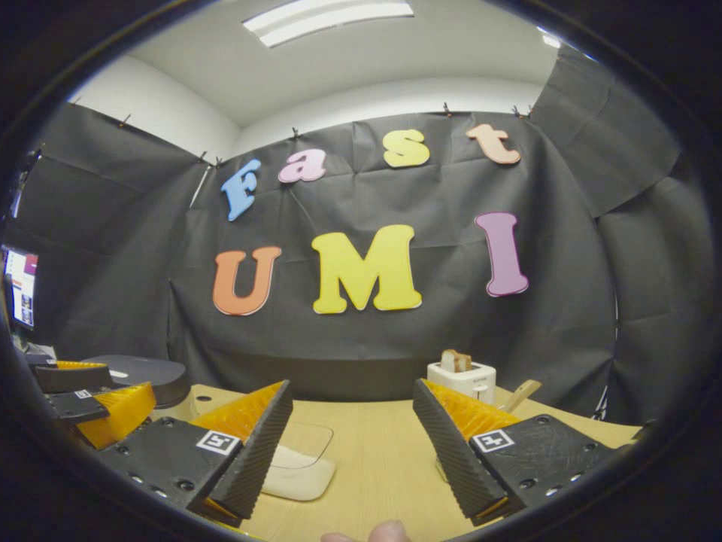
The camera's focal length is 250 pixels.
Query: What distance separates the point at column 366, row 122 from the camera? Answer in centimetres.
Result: 107.0
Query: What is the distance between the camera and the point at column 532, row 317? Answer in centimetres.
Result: 65.0
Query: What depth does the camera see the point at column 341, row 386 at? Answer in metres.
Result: 0.715
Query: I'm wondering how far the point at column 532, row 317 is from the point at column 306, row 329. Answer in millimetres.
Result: 751
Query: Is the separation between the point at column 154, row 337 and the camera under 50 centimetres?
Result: Nope.
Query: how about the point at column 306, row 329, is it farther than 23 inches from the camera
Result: Yep.
